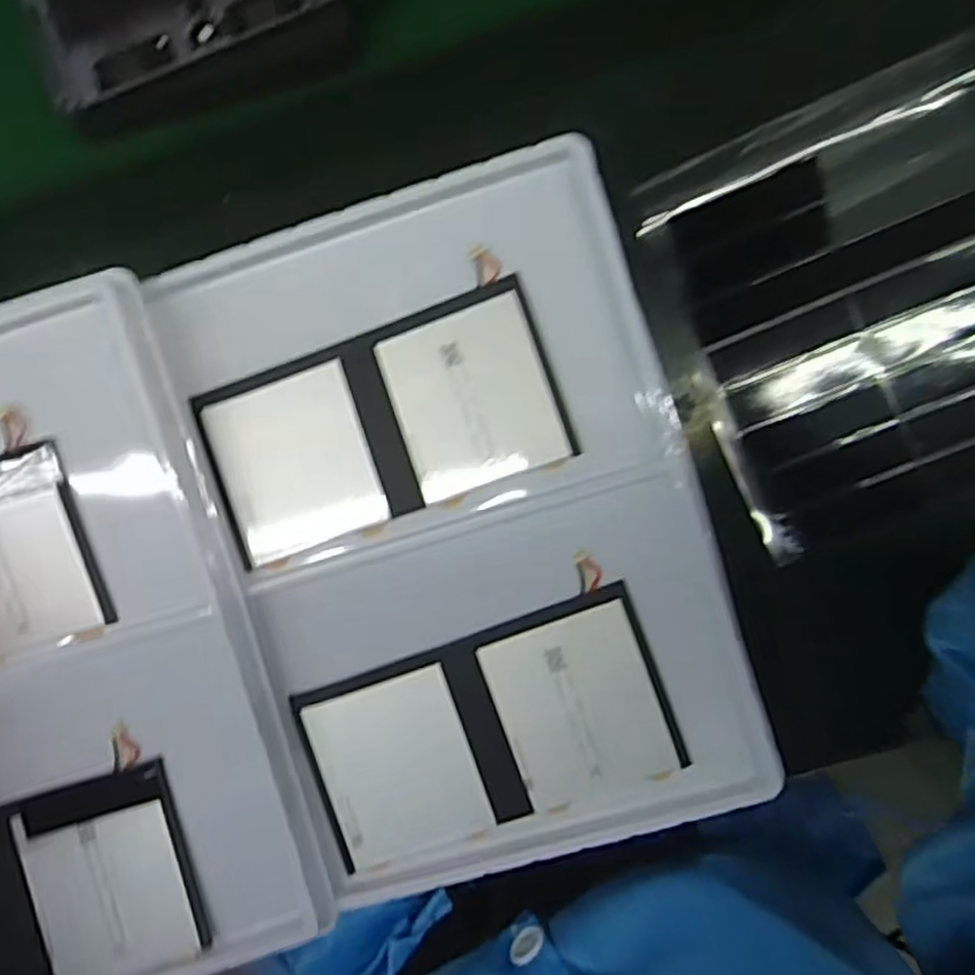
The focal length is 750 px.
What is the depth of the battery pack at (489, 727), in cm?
36.4
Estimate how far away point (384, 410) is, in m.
0.361
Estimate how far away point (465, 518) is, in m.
0.343
